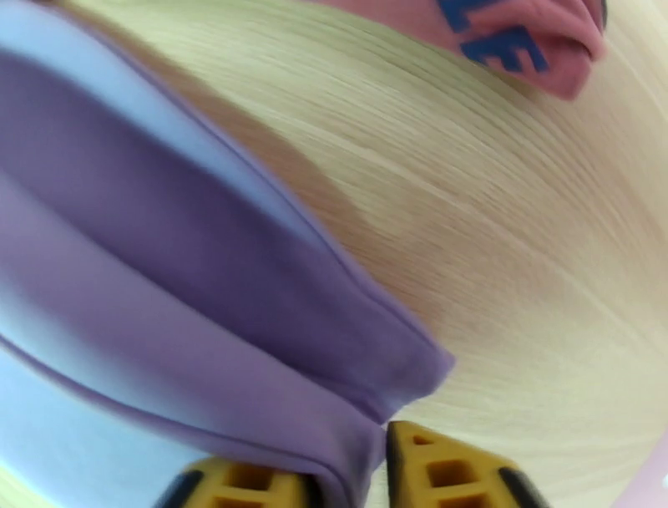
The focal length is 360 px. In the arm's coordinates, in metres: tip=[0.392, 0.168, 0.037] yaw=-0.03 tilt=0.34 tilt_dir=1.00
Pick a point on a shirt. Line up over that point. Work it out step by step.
Shirt: at (167, 251)
Spot straight below the gripper: (352, 437)
Offset right in the picture ~ -0.051 m
Offset up in the picture ~ 0.052 m
Picture right, in the arm's axes = (cos(yaw), sin(yaw)) = (cos(-0.03), sin(-0.03)) = (1.000, -0.030)
Picture up, in the arm's axes = (-sin(yaw), cos(yaw)) = (0.030, 1.000)
Move = offset right * picture right + offset up * picture up = -0.051 * (1.000, -0.030) + 0.052 * (0.030, 1.000) = (-0.049, 0.054) m
New position = tip + move = (0.392, 0.168) + (-0.049, 0.054) = (0.343, 0.222) m
Length of the move = sqrt((-0.049)**2 + 0.054**2) = 0.073 m
Lined up already (within 0.02 m)? 0.073 >= 0.02, so no
